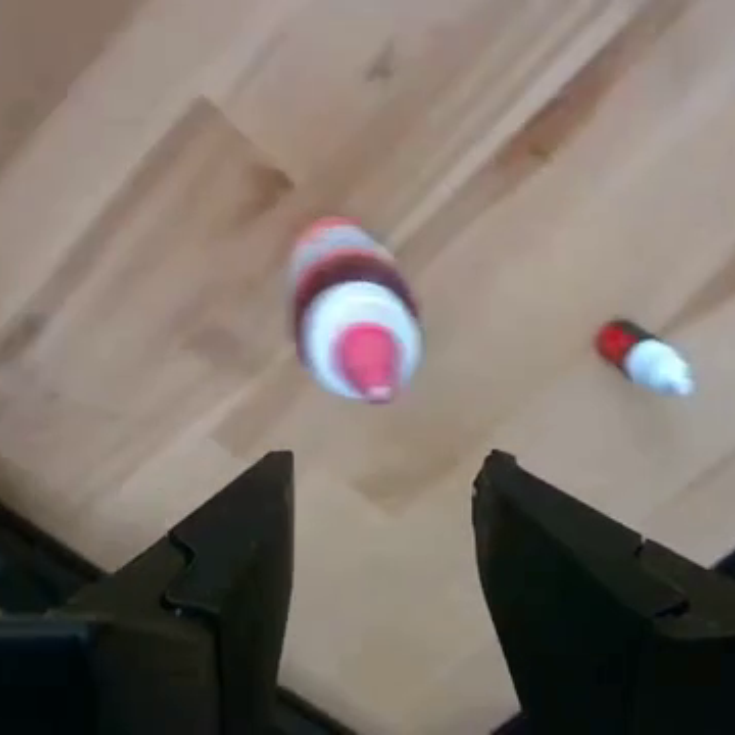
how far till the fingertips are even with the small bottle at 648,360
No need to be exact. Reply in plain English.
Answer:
In the pointing direction, the distance still to close between the jaws and the small bottle at 648,360 is 13 centimeters.
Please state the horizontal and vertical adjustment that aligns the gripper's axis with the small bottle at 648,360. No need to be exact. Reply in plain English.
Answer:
The alignment correction needed for the small bottle at 648,360 in the gripper's frame is 10 centimeters right and 2 centimeters down.
